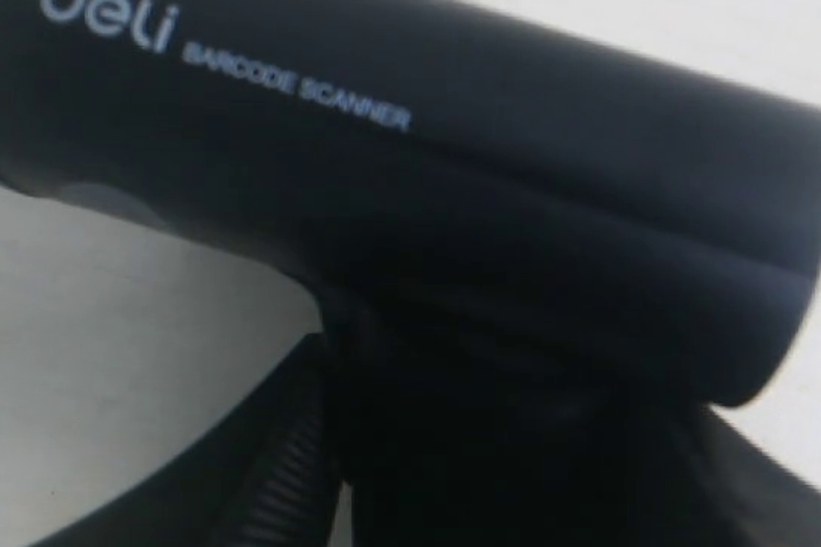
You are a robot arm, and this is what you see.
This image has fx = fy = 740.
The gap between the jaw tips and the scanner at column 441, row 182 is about 1.6 in.
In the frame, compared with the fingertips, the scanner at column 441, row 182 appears higher.
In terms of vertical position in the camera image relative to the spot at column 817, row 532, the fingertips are further up.
